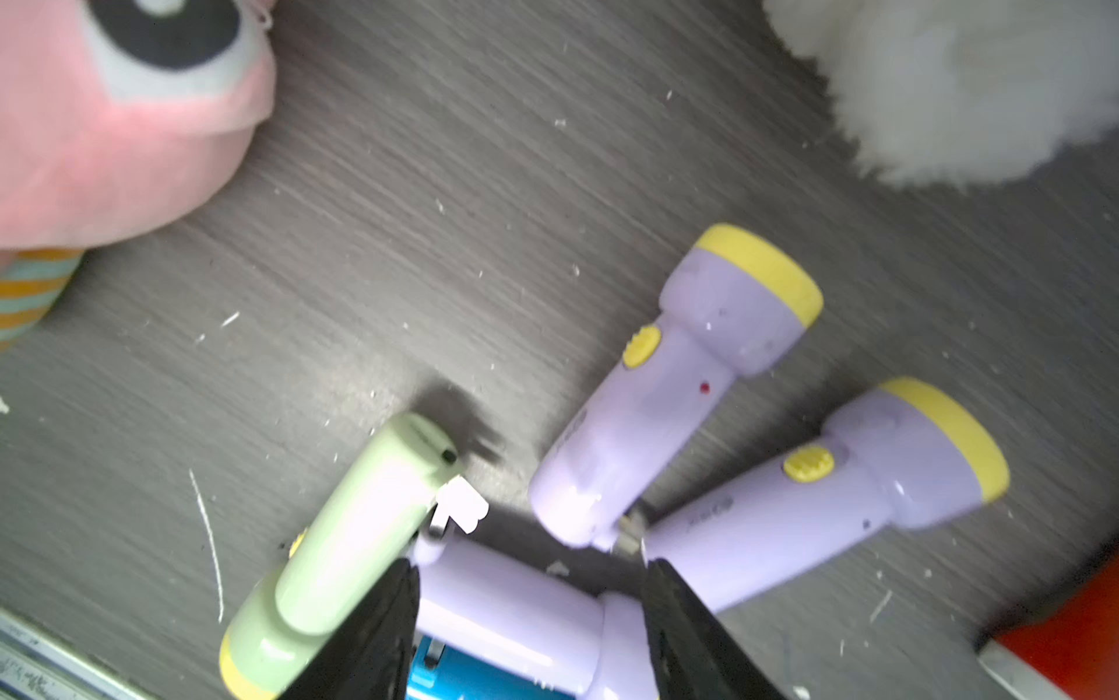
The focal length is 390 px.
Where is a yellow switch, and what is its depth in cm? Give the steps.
Pixel: (647, 339)
Edge pixels: (627, 367), (655, 326)
Span in pixels = sqrt((655 - 627)^2 + (367 - 326)^2) = 50 px
True span ≈ 1.7 cm
Depth = focal length * true span / span in pixels = 390 * 1.7 / 50 = 13.3 cm
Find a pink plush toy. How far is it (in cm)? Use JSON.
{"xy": [137, 86], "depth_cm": 9.3}
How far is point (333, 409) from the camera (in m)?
0.180
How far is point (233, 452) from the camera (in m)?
0.187
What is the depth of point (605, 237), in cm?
16.0
